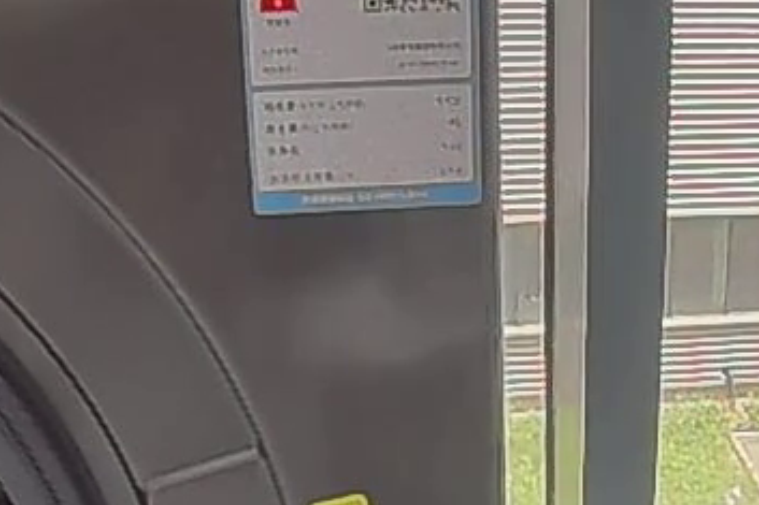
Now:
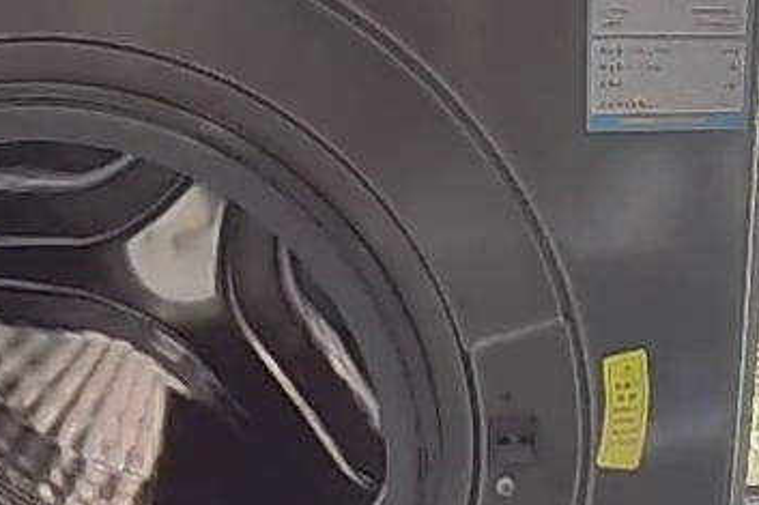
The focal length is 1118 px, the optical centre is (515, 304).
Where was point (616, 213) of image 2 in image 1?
[314, 315]
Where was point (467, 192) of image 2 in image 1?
[114, 294]
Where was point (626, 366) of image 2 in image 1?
out of view
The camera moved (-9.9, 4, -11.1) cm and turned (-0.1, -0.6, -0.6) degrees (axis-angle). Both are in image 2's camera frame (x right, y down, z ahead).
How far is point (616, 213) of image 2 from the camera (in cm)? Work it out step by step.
Match in image 1: (314, 315)
Lens distortion: small
Without the rotation = (314, 315) rotated by (0.1, 0.6, 0.6) degrees = (326, 311)
Parallax in x = 326 - 616 = -290 px
Pixels from centre = 326 - 515 = -189 px
Depth = (focal length × move right - pixels from centre × move ahead) / parallax = (1118 × (-9.9) - (-189) × (-11.1)) / (-290) = (-11068.2 - 2097.9) / (-290) = -13166.1 / (-290) = 45.4 cm
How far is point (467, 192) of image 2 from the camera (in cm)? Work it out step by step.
Match in image 1: (114, 294)
Lens distortion: too large to triangulate
Depth ≈ 44.0 cm
